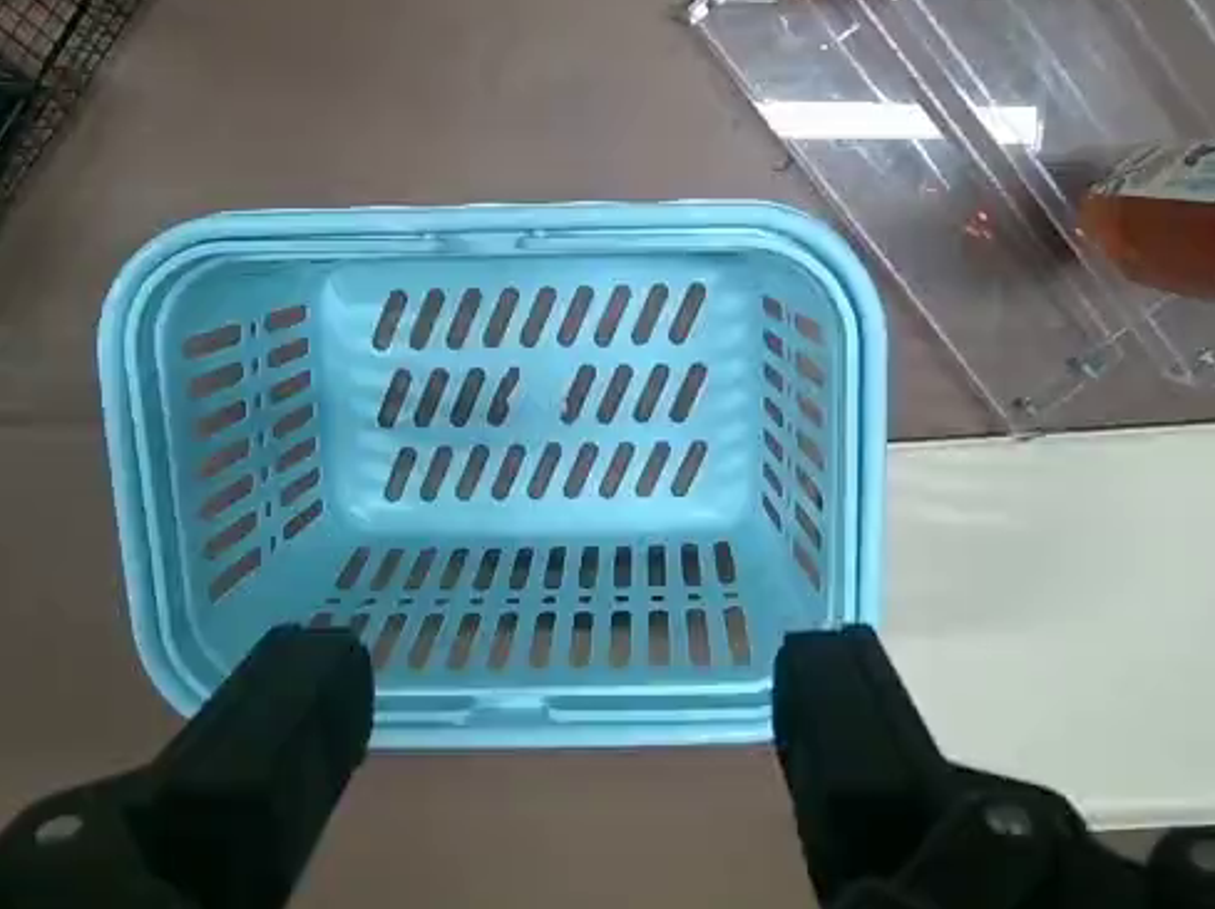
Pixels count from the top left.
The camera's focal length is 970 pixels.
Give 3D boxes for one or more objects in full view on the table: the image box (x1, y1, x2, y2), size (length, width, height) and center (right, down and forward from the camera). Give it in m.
1. light blue plastic basket: [99, 201, 887, 748]; [0.317, 0.231, 0.181]; [-0.042, -0.011, 0.491] m

